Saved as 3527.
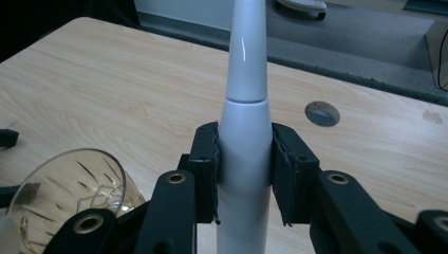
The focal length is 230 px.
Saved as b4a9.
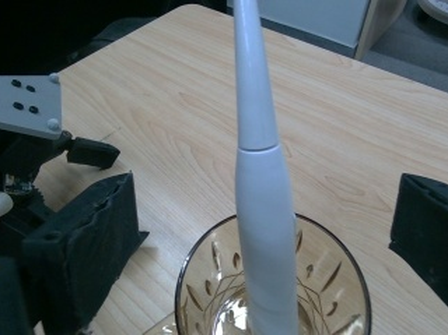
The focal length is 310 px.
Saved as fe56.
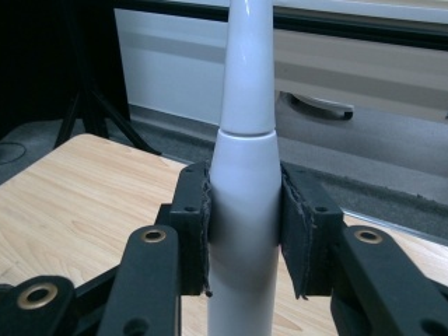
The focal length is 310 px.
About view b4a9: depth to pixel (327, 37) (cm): 132
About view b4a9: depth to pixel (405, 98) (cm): 33
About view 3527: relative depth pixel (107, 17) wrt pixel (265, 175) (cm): 123
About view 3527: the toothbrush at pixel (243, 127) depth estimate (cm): 8
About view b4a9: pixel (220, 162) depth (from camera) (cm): 29
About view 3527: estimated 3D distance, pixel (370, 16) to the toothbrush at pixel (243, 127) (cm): 198
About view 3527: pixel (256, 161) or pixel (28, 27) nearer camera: pixel (256, 161)
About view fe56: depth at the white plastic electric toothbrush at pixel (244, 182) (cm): 9
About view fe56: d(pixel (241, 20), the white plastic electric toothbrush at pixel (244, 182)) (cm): 4
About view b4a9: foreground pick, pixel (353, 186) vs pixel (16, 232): pixel (16, 232)
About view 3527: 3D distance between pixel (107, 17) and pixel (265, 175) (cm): 156
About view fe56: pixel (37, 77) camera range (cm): 145
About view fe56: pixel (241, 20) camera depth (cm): 8
